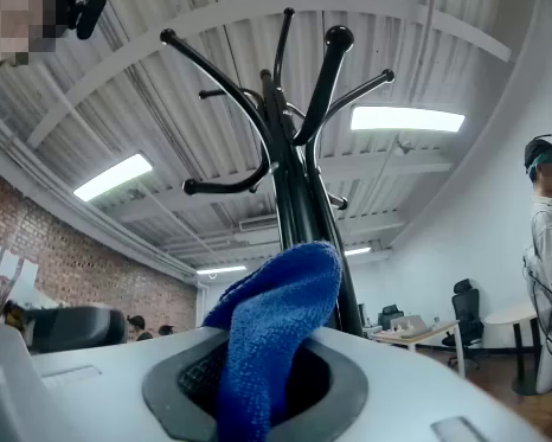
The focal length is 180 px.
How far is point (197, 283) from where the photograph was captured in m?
4.710

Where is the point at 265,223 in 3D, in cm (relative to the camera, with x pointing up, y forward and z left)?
(-3.9, 301.5, 16.9)

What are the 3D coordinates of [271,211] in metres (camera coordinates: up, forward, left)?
(0.171, 3.186, 0.073)

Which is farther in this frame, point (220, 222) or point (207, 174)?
point (220, 222)

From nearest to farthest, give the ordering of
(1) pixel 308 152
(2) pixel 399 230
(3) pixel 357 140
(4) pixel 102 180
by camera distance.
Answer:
1. (1) pixel 308 152
2. (4) pixel 102 180
3. (3) pixel 357 140
4. (2) pixel 399 230

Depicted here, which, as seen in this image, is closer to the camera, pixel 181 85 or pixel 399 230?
pixel 181 85

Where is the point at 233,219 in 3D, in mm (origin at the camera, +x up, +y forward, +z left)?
(26, 3291, 787)

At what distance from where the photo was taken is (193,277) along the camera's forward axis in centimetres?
468.1

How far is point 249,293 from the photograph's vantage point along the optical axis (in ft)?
0.299

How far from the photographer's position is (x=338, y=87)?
58.46 inches

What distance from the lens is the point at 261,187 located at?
224.4 centimetres

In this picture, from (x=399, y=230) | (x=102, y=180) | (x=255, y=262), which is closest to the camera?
(x=102, y=180)

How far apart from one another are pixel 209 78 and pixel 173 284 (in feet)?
15.125

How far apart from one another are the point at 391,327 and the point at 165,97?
13.393ft

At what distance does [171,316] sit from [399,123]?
541.6 centimetres

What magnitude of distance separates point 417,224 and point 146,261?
5.690m

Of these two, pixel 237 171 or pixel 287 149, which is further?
pixel 237 171

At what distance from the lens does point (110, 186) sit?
1.385 m

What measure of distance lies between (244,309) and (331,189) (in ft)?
9.641

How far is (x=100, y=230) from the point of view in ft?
7.377

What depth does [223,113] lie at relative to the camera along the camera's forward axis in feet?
5.318

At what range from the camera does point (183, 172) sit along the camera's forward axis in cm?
219.6

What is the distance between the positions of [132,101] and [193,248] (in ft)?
9.531
